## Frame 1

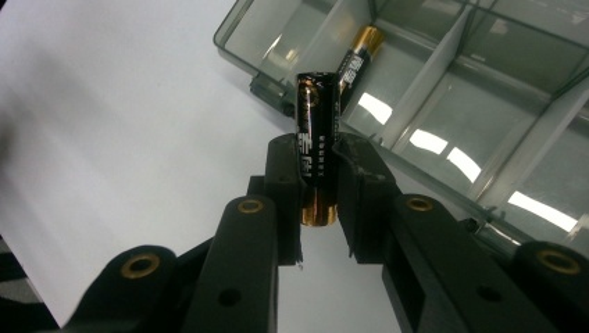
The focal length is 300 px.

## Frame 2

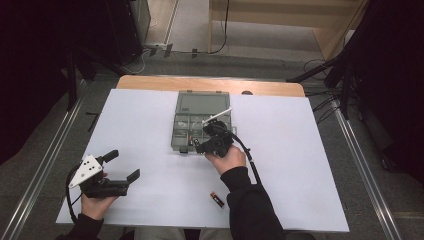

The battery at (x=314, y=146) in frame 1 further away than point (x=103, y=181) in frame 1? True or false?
false
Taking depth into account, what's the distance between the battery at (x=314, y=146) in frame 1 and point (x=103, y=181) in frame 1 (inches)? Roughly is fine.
8 inches
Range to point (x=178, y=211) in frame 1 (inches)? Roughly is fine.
8 inches
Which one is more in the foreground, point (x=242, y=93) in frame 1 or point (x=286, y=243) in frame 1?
point (x=286, y=243) in frame 1
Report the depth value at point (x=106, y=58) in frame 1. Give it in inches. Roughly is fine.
9 inches
